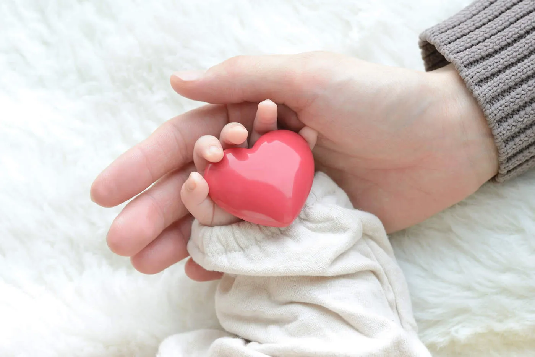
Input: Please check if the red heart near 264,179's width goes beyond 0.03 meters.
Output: yes
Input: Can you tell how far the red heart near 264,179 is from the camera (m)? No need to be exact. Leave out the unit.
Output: 0.32
